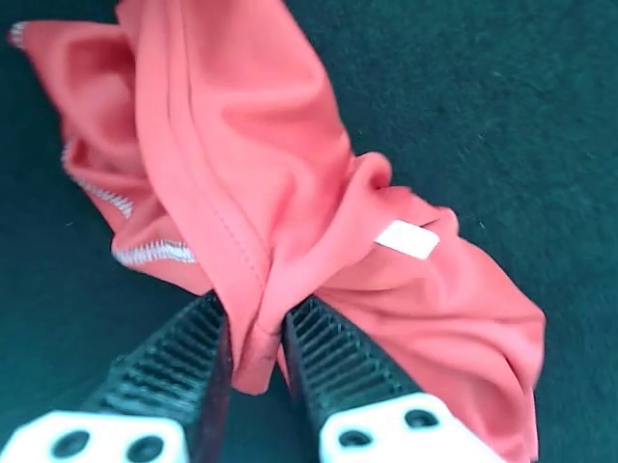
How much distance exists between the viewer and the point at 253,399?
21.4 centimetres

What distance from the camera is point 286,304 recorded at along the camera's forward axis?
4.70 inches

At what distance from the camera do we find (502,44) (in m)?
0.190

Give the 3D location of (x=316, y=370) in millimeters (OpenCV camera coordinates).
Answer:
(4, 31, 93)

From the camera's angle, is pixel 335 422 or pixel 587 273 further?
pixel 587 273

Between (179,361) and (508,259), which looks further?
(508,259)

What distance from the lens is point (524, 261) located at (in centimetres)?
20.6

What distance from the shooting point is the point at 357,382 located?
88 millimetres

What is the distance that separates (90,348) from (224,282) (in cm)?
13.0

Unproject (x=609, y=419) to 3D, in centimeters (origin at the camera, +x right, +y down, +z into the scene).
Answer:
(15.5, 9.6, 21.7)

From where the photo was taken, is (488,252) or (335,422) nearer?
(335,422)

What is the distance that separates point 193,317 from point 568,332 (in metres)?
0.187

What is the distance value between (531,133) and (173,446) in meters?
0.192

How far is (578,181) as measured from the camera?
20.0cm

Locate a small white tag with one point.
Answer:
(406,240)

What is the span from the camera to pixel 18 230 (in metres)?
0.203

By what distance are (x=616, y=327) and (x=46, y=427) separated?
0.239 meters

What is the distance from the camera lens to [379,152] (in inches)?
7.74

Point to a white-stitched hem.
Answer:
[146,253]
